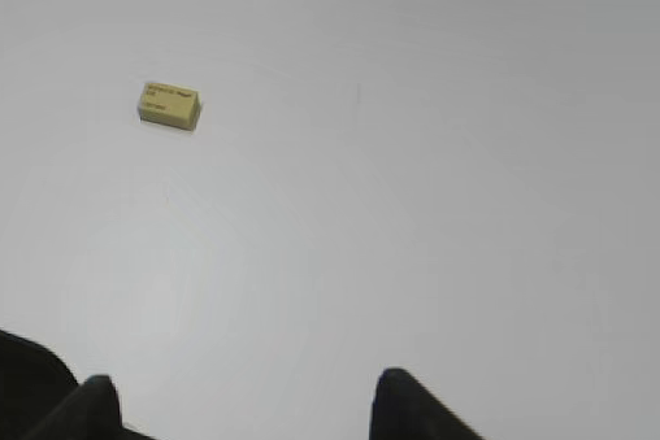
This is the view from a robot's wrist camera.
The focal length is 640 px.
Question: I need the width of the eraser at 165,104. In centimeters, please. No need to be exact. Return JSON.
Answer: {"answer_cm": 2}

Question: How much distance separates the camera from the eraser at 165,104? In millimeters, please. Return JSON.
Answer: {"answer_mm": 371}

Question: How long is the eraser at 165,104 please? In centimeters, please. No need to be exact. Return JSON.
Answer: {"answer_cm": 3}

